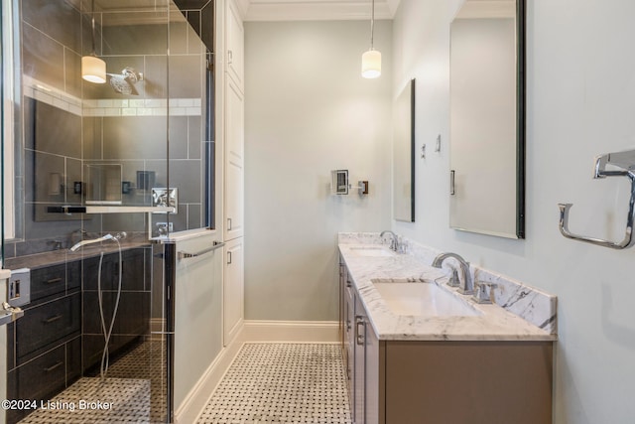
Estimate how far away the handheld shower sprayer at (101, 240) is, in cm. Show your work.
Edges: (72, 246), (126, 236)
True size ≈ 30.7 cm
Size in pixels = sqrt((126 - 72)^2 + (246 - 236)^2) = 55 px
Focal length ≈ 290 px
Depth = focal length * true size / size in pixels = 290 * 30.7 / 55 = 161.9 cm
